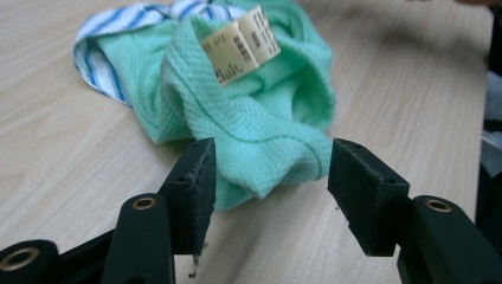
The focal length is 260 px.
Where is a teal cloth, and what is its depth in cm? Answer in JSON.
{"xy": [177, 88], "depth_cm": 10.4}
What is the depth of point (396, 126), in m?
0.198
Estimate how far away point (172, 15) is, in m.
0.180
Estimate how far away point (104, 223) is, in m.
0.128
